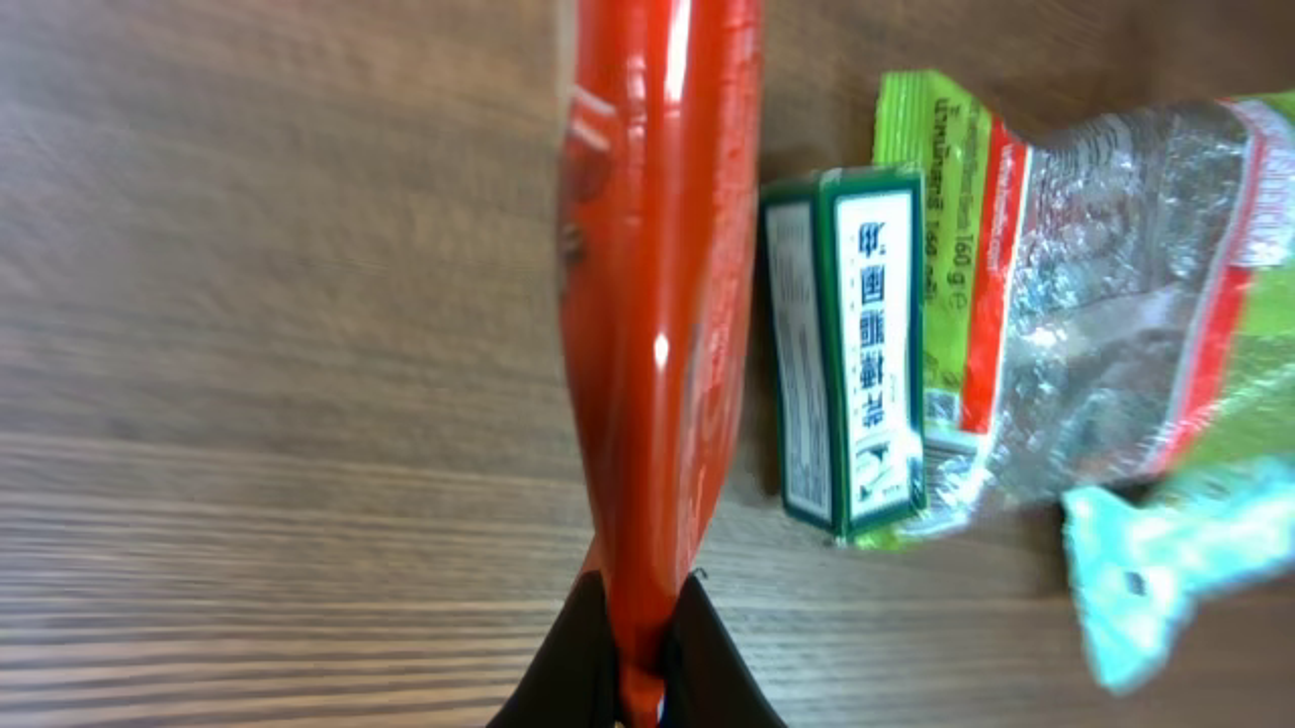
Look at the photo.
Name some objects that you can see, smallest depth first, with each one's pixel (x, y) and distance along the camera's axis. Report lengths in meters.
1. green and white box: [842, 249], 0.158 m
2. clear plastic food package: [1109, 298], 0.177 m
3. light blue plastic object: [1138, 575], 0.225 m

